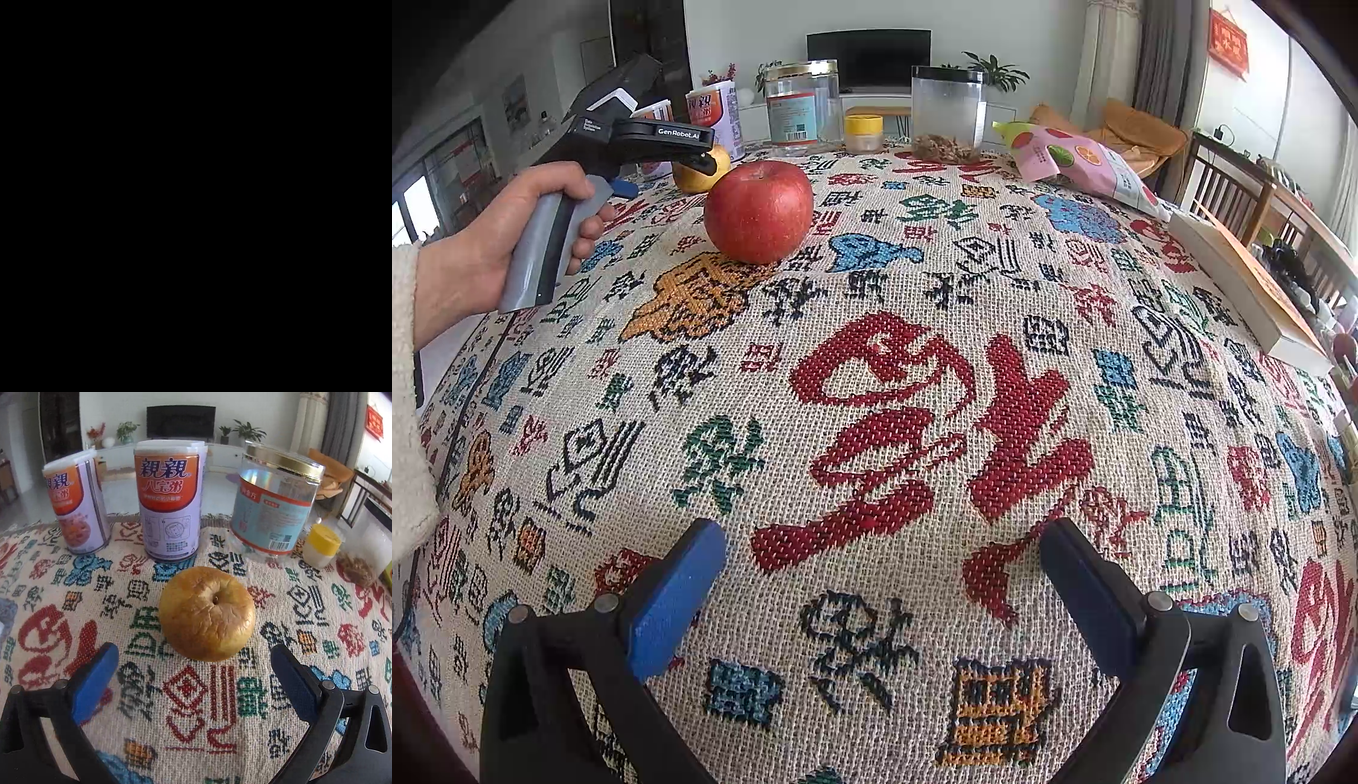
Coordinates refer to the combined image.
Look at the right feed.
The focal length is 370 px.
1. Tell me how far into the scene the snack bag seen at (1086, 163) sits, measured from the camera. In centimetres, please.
26.7 centimetres
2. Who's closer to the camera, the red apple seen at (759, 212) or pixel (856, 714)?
pixel (856, 714)
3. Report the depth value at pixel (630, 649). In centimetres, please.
4.9 centimetres
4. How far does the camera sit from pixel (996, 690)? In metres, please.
0.079 metres
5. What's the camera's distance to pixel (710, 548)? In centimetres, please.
9.3 centimetres
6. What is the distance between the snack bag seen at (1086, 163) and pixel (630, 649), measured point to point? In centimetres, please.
45.0 centimetres
